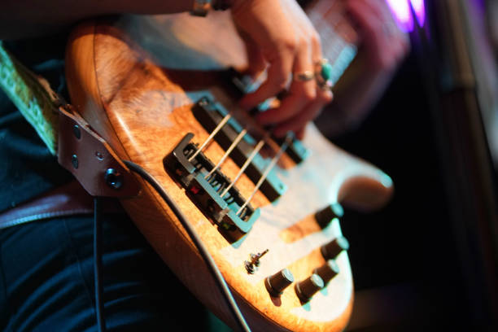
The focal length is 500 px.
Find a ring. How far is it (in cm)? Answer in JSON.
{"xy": [323, 74], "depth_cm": 42.8}
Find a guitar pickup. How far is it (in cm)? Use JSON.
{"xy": [242, 148], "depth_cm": 37.6}
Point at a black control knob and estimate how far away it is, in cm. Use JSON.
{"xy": [278, 281], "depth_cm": 31.9}
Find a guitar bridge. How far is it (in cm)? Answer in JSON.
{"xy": [209, 188], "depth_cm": 32.6}
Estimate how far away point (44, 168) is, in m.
0.352
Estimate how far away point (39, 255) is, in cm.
32.9
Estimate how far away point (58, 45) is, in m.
0.359
